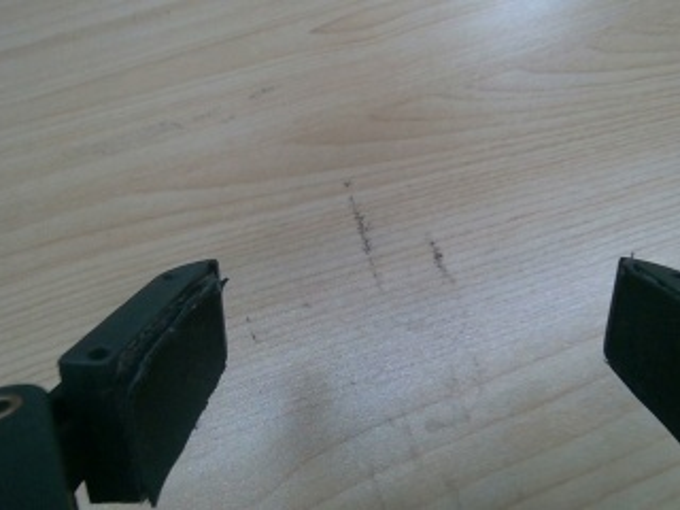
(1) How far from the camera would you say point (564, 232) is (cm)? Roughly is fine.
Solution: 15 cm.
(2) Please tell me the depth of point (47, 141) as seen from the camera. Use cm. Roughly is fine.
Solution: 19 cm.
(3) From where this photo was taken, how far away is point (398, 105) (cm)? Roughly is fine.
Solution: 18 cm.
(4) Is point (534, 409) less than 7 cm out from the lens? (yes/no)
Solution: No.
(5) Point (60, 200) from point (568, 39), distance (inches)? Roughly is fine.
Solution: 8 in.
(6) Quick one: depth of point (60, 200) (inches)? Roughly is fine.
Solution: 7 in.
